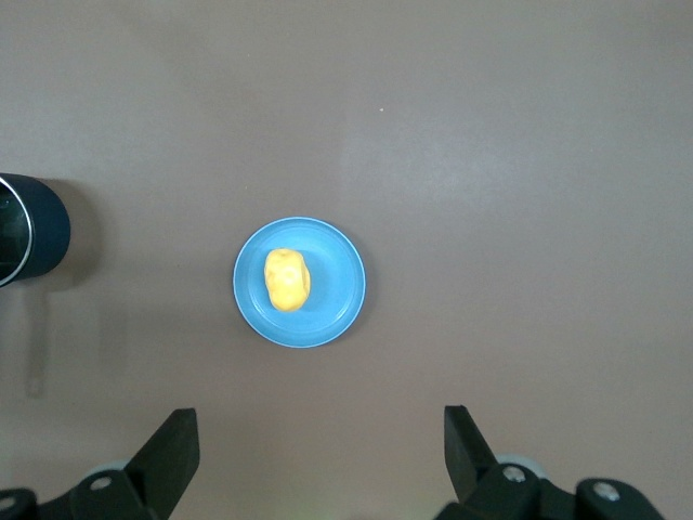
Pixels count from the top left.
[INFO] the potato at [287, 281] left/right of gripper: left
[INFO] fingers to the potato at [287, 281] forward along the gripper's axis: 427 millimetres
